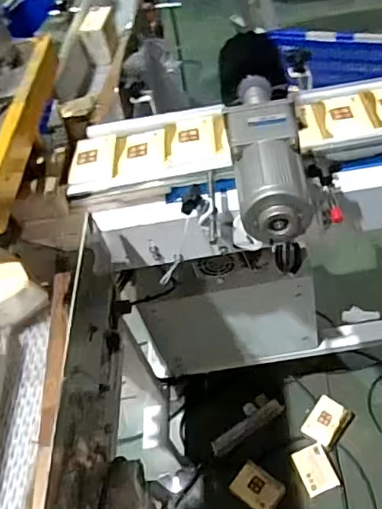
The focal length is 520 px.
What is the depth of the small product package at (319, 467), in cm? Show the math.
Edge pixels: (304, 447), (325, 492)
Physical span ≈ 13.3 cm
Span in pixels = √((325 - 304)² + (492 - 447)²) = 50 px
Depth = focal length · physical span / span in pixels = 520 · 13.3 / 50 = 138.3 cm
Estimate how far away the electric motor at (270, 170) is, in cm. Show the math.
Edge pixels: (254, 76), (282, 243)
Physical span ≈ 21.8 cm
Span in pixels = √((282 - 254)² + (243 - 76)²) = 169 px
Depth = focal length · physical span / span in pixels = 520 · 21.8 / 169 = 67.1 cm
